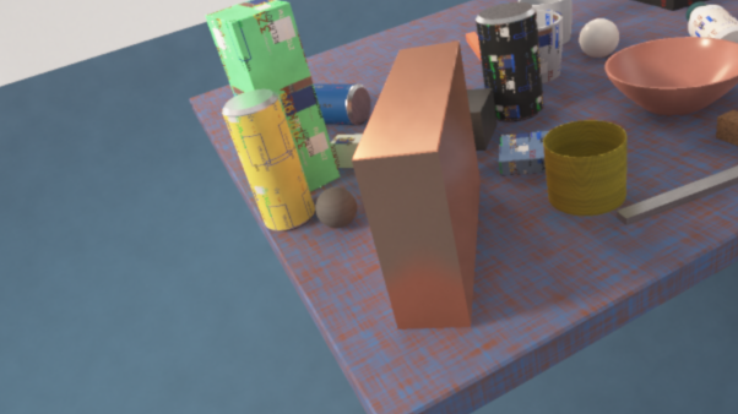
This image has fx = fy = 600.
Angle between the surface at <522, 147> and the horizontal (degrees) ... 0°
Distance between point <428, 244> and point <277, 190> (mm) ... 219 mm
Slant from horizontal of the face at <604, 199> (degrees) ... 89°
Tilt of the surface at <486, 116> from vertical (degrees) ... 0°
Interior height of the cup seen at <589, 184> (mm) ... 55 mm
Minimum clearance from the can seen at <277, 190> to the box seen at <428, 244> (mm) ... 112 mm
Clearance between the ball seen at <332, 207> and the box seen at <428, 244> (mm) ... 60 mm
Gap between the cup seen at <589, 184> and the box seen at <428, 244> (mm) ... 63 mm
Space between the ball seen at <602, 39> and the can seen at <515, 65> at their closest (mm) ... 124 mm
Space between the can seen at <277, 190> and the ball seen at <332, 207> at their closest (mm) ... 15 mm
